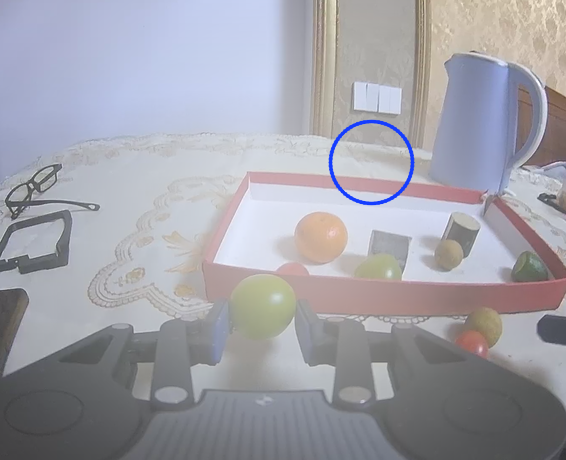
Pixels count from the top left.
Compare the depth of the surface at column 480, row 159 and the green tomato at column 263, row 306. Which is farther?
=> the surface at column 480, row 159
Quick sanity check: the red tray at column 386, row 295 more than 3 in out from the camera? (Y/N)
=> Y
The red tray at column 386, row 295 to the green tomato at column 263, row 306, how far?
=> 3.8 in
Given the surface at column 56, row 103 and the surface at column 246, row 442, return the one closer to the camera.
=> the surface at column 246, row 442
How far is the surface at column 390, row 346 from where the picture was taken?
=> 3.6 in
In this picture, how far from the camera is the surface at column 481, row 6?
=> 32.6 in
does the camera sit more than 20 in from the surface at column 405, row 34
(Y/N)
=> Y
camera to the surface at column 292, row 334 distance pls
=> 7.4 in
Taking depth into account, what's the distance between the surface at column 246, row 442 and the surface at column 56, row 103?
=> 45.6 in
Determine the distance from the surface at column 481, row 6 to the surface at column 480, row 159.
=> 40.2 in
